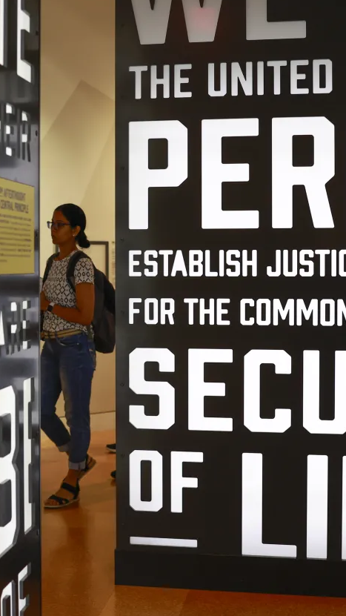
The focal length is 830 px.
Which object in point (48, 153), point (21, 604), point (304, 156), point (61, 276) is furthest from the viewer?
point (48, 153)

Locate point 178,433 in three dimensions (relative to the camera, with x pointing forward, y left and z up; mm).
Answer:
(3486, -22, -525)

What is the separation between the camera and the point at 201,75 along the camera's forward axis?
339 centimetres

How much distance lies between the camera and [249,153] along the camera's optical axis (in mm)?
3373

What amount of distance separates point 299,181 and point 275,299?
0.49 meters

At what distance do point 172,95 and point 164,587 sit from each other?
2.07m

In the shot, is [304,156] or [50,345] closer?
[304,156]

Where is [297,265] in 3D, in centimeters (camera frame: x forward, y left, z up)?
(338, -51, 18)

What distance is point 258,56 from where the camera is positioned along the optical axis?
3352 millimetres

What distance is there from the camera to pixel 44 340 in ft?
15.4

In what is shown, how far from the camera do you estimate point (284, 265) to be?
3386 millimetres

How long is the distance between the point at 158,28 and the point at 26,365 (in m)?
1.73

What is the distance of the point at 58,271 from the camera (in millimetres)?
4497

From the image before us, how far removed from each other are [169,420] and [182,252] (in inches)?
27.9

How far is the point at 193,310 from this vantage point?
3.45 m

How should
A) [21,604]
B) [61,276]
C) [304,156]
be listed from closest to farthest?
[21,604], [304,156], [61,276]

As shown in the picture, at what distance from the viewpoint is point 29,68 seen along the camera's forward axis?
232cm

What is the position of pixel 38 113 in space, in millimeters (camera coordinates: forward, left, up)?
(2414, 398, 573)

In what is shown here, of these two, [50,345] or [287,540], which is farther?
[50,345]

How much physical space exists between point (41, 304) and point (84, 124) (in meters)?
2.61

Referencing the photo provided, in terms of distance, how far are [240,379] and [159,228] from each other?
0.71 meters

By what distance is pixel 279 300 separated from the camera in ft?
11.1
